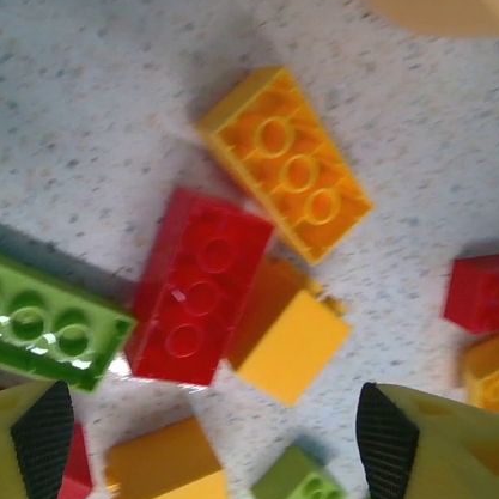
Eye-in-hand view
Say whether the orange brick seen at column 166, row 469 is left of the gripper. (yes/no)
yes

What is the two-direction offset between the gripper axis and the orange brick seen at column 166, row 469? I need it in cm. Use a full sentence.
To line the gripper up with the orange brick seen at column 166, row 469 in its own frame, it should move 1.8 cm left and 8.5 cm down.

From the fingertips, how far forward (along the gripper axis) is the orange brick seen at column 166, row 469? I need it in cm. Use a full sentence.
Along where the gripper points, the separation between its tips and the orange brick seen at column 166, row 469 is 4.7 cm.

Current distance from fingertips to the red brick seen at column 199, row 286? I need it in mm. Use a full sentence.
The red brick seen at column 199, row 286 lies roughly 66 mm from the fingertips.

